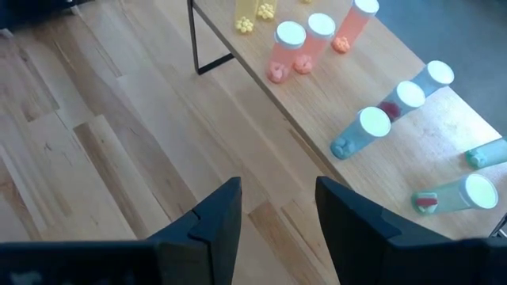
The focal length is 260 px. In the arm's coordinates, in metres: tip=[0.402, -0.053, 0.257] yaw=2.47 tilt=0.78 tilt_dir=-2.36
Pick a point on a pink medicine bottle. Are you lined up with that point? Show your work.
Pink medicine bottle: at (289, 34)
Going straight down, the gripper lands at: (244, 234)
Error right in the image ~ 0.021 m
Error up in the image ~ 0.148 m
Image right, in the arm's axes = (cos(yaw), sin(yaw)) = (cos(2.47), sin(2.47)) = (-0.783, 0.622)
Image up, in the arm's axes = (-sin(yaw), cos(yaw)) = (-0.622, -0.783)
Move = error right * image right + error up * image up = 0.021 * (-0.783, 0.622) + 0.148 * (-0.622, -0.783) = (-0.108, -0.103) m
Target = tip + move = (0.402, -0.053) + (-0.108, -0.103) = (0.294, -0.156) m
Length of the move = sqrt((-0.108)**2 + (-0.103)**2) = 0.149 m
Lined up (within 0.02 m)? 0.149 >= 0.02, so no
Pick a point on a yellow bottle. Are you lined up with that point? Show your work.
Yellow bottle: at (240, 23)
Going straight down, the gripper lands at: (244, 234)
Error right in the image ~ -0.020 m
Error up in the image ~ 0.214 m
Image right, in the arm's axes = (cos(yaw), sin(yaw)) = (cos(2.47), sin(2.47)) = (-0.783, 0.622)
Image up, in the arm's axes = (-sin(yaw), cos(yaw)) = (-0.622, -0.783)
Move = error right * image right + error up * image up = -0.020 * (-0.783, 0.622) + 0.214 * (-0.622, -0.783) = (-0.117, -0.180) m
Target = tip + move = (0.402, -0.053) + (-0.117, -0.180) = (0.285, -0.233) m
Length of the move = sqrt((-0.117)**2 + (-0.180)**2) = 0.215 m
Lined up (within 0.02 m)? 0.215 >= 0.02, so no
